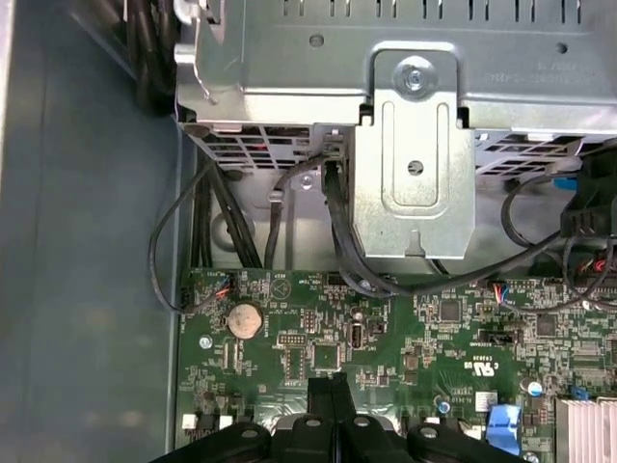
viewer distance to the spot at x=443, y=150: 15 cm
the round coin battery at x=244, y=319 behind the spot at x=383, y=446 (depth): 13 cm
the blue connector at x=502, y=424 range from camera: 22 cm
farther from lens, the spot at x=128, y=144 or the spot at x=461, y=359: The spot at x=461, y=359
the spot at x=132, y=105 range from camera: 17 cm
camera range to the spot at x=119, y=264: 16 cm
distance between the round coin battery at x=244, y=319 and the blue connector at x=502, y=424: 16 cm
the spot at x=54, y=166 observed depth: 12 cm
